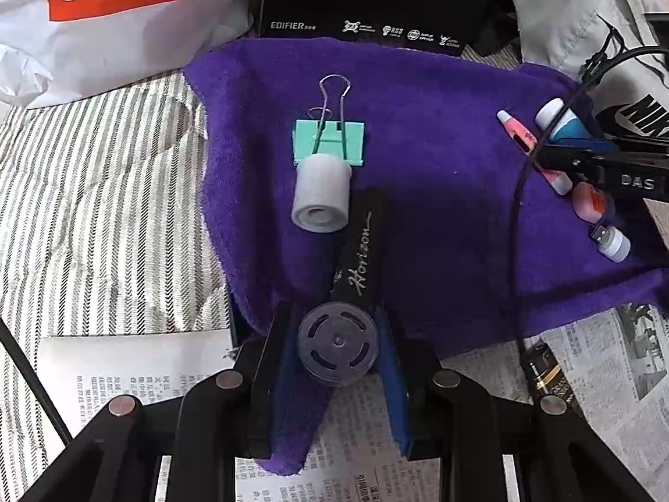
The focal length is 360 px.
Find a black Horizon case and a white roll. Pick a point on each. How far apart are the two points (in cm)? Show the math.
Black Horizon case: at (359, 259), depth ≈ 17.4 cm
White roll: at (321, 194), depth ≈ 17.2 cm
Gap across the image ≈ 3.6 cm
Depth gap = 17.4 - 17.2 = 0.2 cm
Total distance = √(gap across the image² + depth gap²) = √(3.6² + 0.2²) = 3.6 cm
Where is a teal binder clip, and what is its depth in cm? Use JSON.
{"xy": [330, 142], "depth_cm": 20.9}
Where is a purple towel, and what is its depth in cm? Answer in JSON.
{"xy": [434, 95], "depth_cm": 26.8}
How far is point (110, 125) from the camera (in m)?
0.21
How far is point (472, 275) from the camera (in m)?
0.20
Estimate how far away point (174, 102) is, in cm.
22.9
